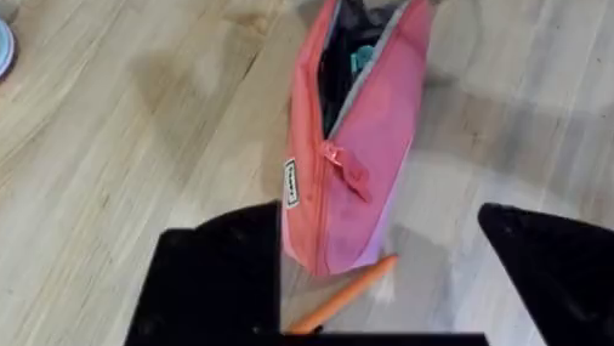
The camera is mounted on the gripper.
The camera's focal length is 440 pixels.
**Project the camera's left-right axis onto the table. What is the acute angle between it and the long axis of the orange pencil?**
37°

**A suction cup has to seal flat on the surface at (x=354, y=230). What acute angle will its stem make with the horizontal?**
37°

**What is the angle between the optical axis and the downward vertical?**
15°

